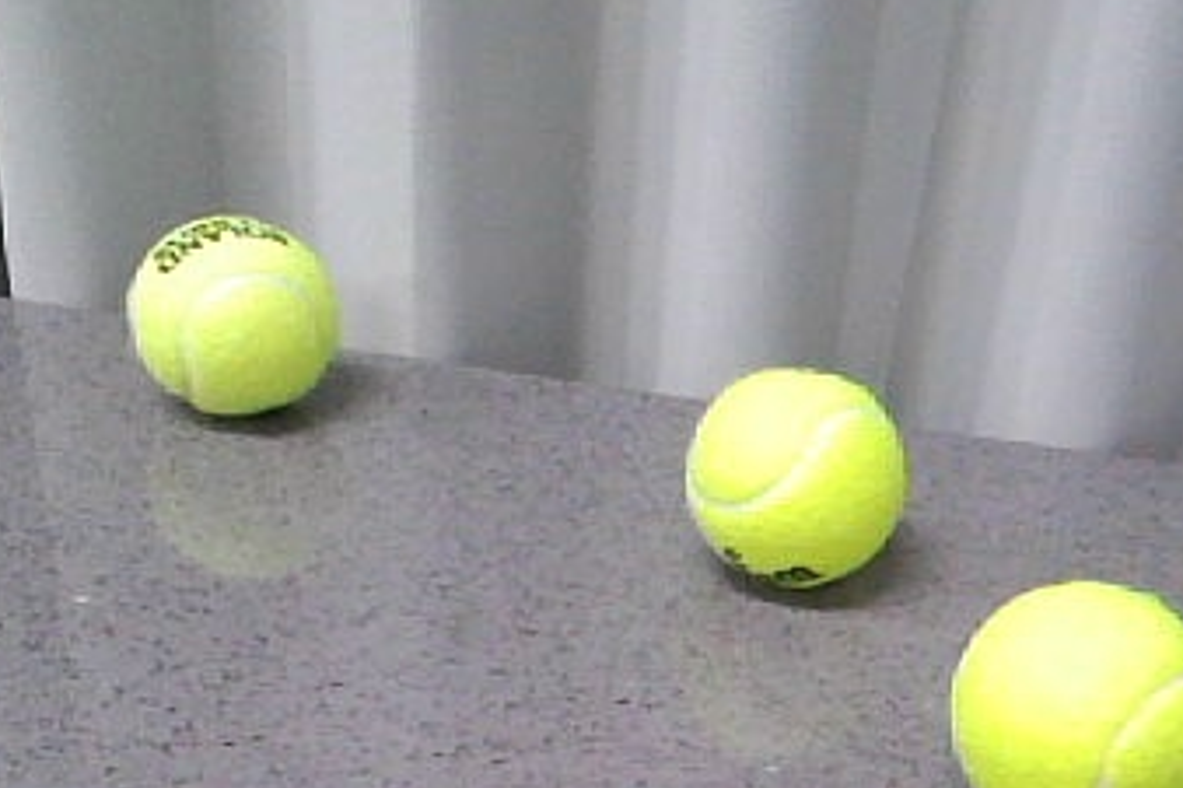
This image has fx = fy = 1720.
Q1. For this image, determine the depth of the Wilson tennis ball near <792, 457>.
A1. I'd estimate 50.4 cm.

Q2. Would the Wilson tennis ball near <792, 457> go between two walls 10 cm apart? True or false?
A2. true

